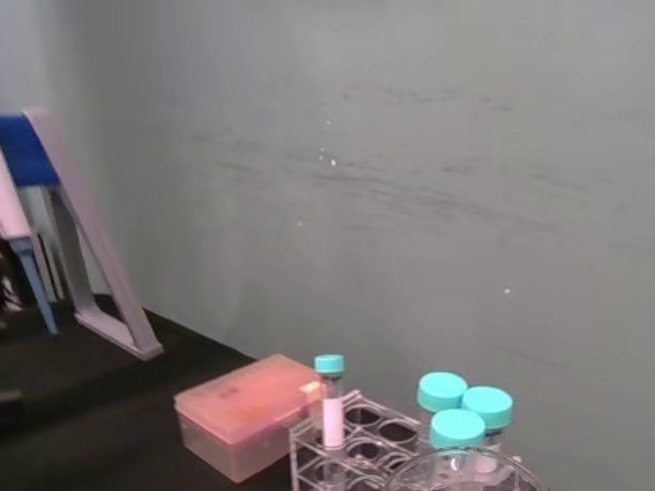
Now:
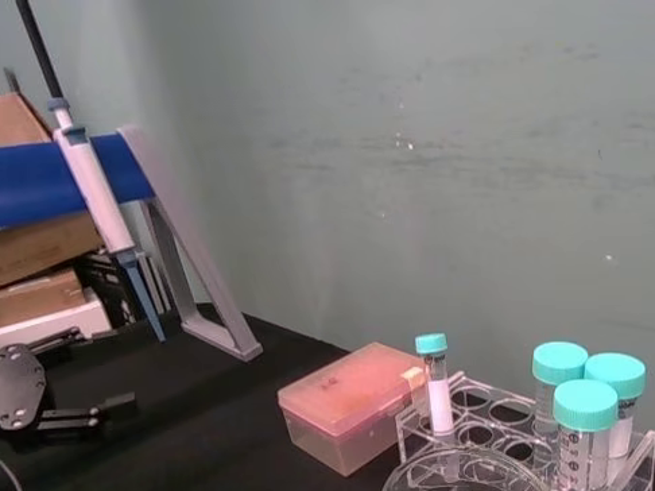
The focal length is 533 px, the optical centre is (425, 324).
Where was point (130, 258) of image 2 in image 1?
[25, 246]
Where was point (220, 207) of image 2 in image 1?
[129, 192]
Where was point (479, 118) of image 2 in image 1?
[400, 146]
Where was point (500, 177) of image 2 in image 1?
[416, 204]
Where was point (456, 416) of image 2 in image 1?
[347, 432]
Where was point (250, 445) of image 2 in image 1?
[140, 448]
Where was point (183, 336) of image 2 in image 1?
[77, 328]
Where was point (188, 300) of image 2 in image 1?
[85, 290]
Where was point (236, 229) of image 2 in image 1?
[145, 218]
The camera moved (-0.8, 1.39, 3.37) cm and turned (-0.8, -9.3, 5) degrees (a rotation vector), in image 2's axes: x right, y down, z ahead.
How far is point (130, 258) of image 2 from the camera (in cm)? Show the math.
In image 1: (25, 246)
Lens distortion: small
Without the rotation = (25, 246) rotated by (0.8, 9.3, -5) degrees = (141, 275)
Disparity in y = 275 - 258 = 17 px
Pixels from centre = 275 - 324 = -49 px
Depth = (focal length * move down - pixels from centre * move ahead) / disparity = (533 * 1.39 - (-49) * 3.37) / 17 = (740.87 - (-165.13)) / 17 = 906 / 17 = 53.3 cm
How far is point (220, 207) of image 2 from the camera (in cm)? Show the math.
In image 1: (129, 192)
Lens distortion: small
Without the rotation = (129, 192) rotated by (0.8, 9.3, -5) degrees = (223, 215)
Disparity in y = 215 - 207 = 8 px, too small to triangulate
Depth: about 127.1 cm
